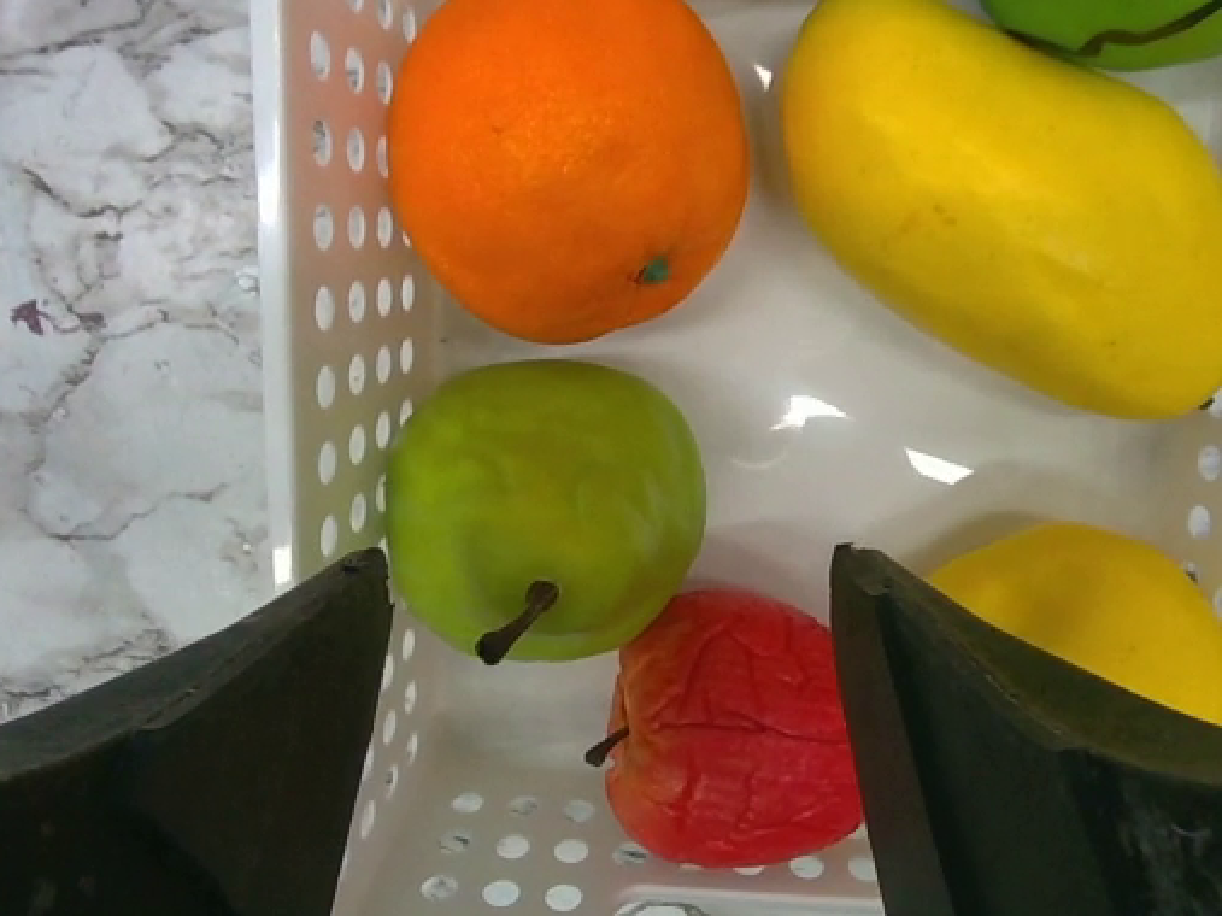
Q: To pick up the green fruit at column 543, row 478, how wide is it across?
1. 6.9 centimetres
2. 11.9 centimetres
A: 1.
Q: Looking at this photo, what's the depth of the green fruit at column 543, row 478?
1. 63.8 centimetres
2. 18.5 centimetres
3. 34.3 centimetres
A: 2.
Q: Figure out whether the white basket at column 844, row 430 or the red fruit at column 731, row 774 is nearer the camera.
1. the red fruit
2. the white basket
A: 1.
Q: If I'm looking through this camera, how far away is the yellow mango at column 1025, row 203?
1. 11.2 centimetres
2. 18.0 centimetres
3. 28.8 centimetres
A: 2.
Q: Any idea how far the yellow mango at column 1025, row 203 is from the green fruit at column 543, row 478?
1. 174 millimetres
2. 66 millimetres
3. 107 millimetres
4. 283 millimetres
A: 3.
